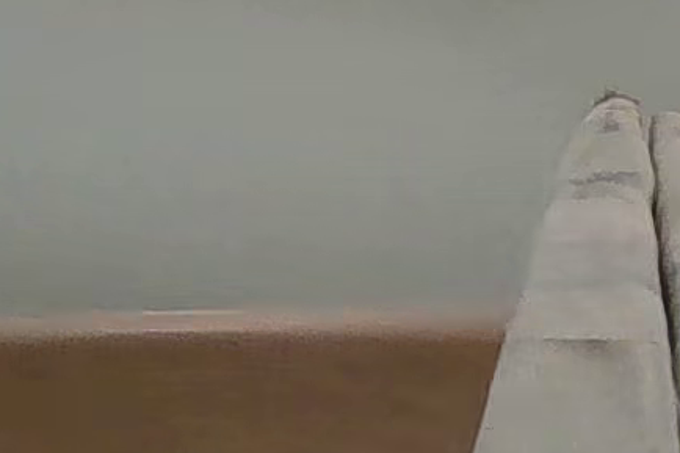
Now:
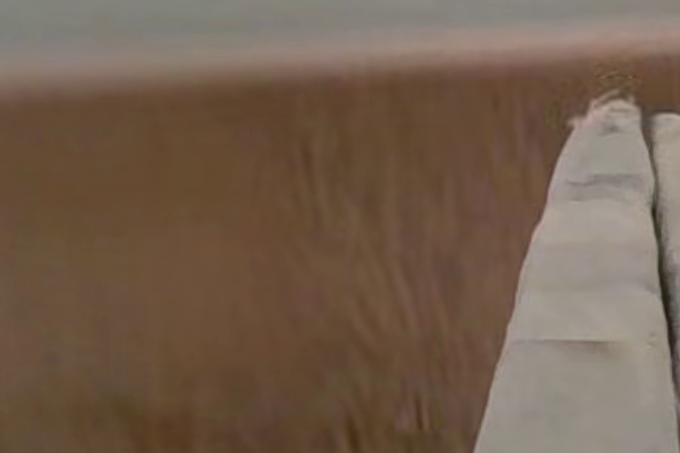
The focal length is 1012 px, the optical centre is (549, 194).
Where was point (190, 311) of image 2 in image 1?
out of view
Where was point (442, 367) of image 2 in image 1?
out of view
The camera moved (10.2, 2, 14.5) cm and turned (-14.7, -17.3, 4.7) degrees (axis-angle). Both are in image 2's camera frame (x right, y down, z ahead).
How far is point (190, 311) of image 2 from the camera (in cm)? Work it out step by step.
Match in image 1: out of view, so can't triangulate
Depth by eye: about 83.6 cm
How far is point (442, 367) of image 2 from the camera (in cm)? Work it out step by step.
Match in image 1: out of view, so can't triangulate
Depth by eye: about 81.8 cm
